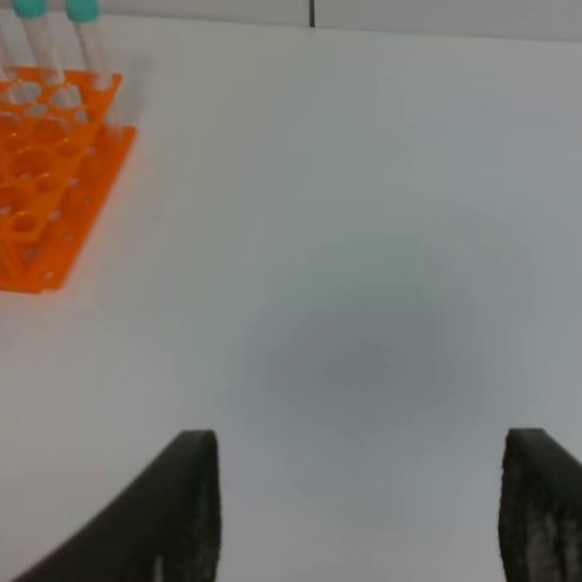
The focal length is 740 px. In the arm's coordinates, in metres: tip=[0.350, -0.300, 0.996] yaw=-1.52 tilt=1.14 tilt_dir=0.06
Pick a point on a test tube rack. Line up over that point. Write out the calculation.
Test tube rack: pixel (35, 164)
Going straight down, the gripper lands: below the picture
Gap right in the picture ~ -0.182 m
Gap up in the picture ~ 0.315 m
Picture right, in the arm's axes = (cos(yaw), sin(yaw)) = (cos(-1.52), sin(-1.52)) = (0.051, -0.999)
Picture up, in the arm's axes = (-sin(yaw), cos(yaw)) = (0.999, 0.051)
Move = gap right * picture right + gap up * picture up = -0.182 * (0.051, -0.999) + 0.315 * (0.999, 0.051) = (0.305, 0.198) m
Goal = tip + move = (0.350, -0.300) + (0.305, 0.198) = (0.655, -0.102) m
Distance to move = sqrt(0.305**2 + 0.198**2) = 0.364 m
Already lined up (within 0.02 m)? 0.364 >= 0.02, so no
